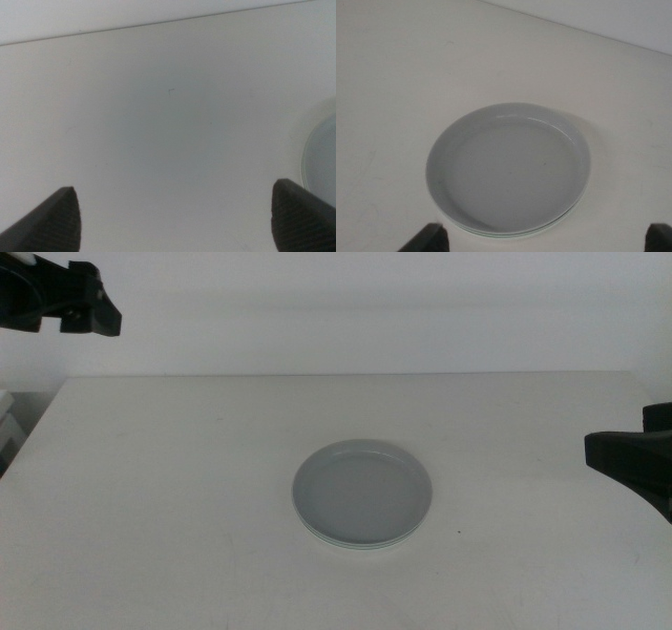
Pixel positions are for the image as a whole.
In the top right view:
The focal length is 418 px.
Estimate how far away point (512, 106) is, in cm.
53.8
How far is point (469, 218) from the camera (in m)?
0.461
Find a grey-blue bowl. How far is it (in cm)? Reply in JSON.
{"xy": [509, 166], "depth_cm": 50.4}
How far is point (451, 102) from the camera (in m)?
0.584
